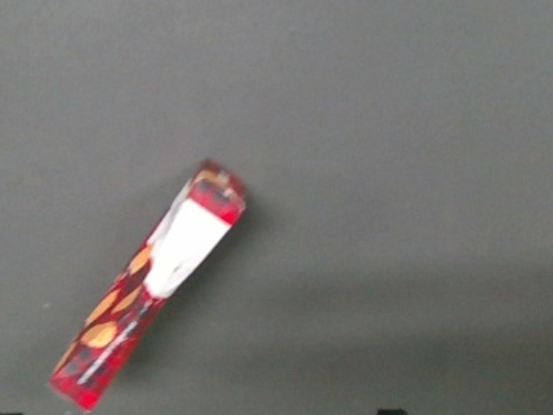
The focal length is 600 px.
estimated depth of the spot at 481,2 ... 0.523 m
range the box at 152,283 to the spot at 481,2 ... 0.363 m
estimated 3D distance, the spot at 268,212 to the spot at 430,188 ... 0.149 m
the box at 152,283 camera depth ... 0.436 m
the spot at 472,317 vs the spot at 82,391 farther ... the spot at 472,317
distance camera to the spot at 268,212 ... 0.546 m
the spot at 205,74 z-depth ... 0.521 m
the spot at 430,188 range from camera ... 0.550 m
